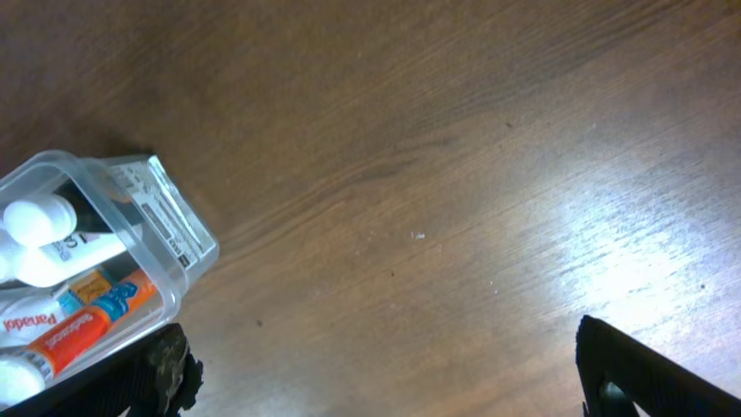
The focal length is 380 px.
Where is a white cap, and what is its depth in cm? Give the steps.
Location: (39, 218)
Opposite edges: (33, 196), (47, 243)
Span in the image = √((47 - 33)² + (243 - 196)²) = 49 px
True span ≈ 2.9 cm
Depth = focal length · true span / span in the image = 380 · 2.9 / 49 = 22.5 cm
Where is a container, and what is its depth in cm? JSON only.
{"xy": [127, 187], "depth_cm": 26.6}
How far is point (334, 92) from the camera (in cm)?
30.4
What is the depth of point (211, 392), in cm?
39.3
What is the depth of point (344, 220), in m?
0.33
